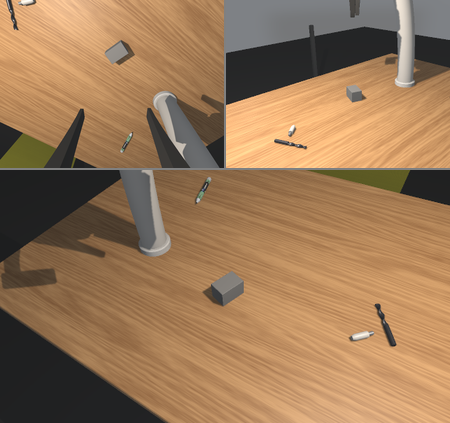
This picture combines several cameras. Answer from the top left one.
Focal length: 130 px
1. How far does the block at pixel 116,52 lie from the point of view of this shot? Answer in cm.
41.2 cm or so.
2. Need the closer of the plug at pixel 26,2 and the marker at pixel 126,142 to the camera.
That would be the plug.
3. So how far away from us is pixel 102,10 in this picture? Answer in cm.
Approximately 40.3 cm.
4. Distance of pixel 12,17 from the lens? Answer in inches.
It's 16.5 in away.
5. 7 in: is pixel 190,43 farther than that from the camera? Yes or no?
Yes
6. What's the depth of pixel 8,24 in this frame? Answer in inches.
Pixel 8,24 sits about 17.2 in away.
